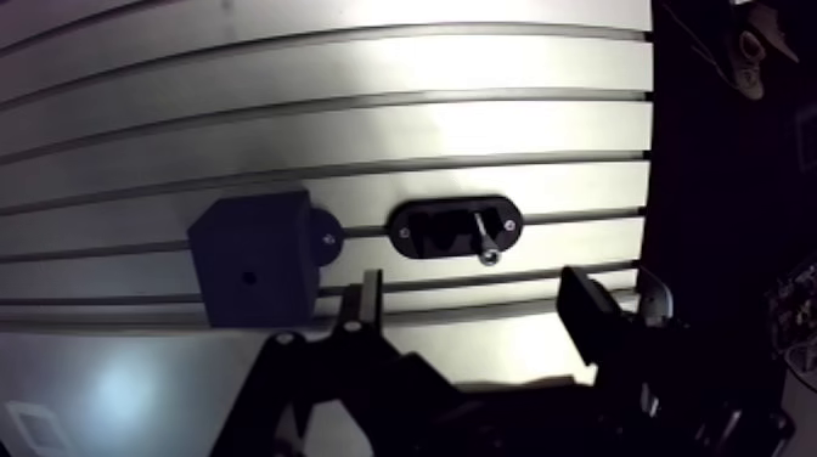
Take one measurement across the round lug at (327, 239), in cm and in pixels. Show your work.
Actual size: about 4.2 cm
Opposite edges: (327, 210), (327, 265)
Size in pixels = 265 - 210 = 55 px
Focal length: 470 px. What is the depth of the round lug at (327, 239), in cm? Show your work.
Distance = focal length * actual size / size in pixels = 470 * 4.2 / 55 = 35.9 cm
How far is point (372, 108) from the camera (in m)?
0.329
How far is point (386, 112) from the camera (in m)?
0.330
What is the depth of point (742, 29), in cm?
110.1
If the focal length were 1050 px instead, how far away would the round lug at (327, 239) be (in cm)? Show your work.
Distance = focal length * actual size / size in pixels = 1050 * 4.2 / 55 = 80.2 cm
